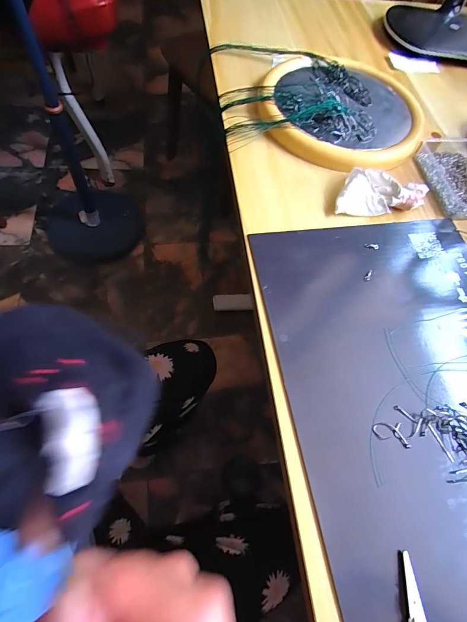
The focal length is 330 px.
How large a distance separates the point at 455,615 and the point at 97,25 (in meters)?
1.114

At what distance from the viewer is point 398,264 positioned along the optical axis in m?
0.288

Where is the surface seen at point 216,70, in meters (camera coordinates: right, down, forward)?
(-0.022, -0.301, 0.417)

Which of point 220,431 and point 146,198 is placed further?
point 146,198

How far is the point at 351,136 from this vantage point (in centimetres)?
34.1

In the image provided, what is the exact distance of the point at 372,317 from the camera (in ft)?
0.859

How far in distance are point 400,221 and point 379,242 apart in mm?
37

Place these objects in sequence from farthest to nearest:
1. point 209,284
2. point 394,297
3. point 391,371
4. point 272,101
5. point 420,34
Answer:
point 209,284
point 420,34
point 272,101
point 394,297
point 391,371

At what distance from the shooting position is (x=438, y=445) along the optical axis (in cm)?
22.1

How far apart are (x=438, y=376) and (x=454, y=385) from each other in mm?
13

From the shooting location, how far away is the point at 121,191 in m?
1.324

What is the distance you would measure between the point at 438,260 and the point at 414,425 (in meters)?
0.154

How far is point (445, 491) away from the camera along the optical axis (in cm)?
21.0

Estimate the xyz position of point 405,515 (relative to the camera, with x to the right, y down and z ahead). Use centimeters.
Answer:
(10.3, 12.3, 20.0)

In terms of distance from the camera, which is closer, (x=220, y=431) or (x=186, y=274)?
(x=220, y=431)

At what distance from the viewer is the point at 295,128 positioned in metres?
0.332

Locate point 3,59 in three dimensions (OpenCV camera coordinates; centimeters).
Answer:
(-70.8, -77.4, 102.3)

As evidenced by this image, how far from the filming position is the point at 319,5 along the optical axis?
503 mm

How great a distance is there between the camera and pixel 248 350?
1125 mm

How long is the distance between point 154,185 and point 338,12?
3.510ft

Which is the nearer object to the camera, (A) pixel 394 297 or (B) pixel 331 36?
(A) pixel 394 297

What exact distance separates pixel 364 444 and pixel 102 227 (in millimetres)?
1264

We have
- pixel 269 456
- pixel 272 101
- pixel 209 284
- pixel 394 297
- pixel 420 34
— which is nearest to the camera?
pixel 394 297
